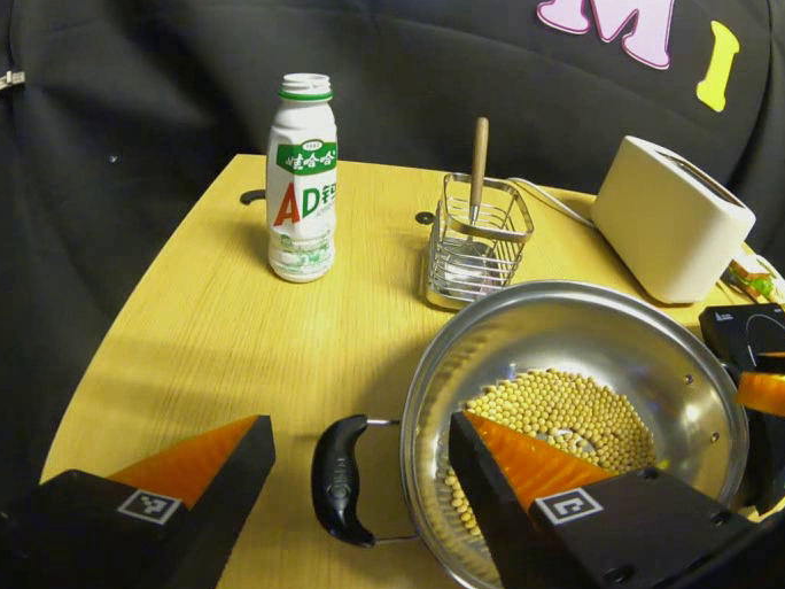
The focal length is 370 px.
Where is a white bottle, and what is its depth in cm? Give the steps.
Pixel: (301, 178)
Edge pixels: (267, 176), (337, 179)
Span in pixels = √((337 − 267)² + (179 − 176)²) = 70 px
Actual span ≈ 5.3 cm
Depth = focal length × actual span ÷ span in pixels = 370 × 5.3 ÷ 70 = 28.0 cm
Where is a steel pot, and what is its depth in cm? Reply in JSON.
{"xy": [545, 327], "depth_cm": 26.4}
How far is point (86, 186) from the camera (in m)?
0.486
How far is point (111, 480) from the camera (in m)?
0.071
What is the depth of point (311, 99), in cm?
23.7
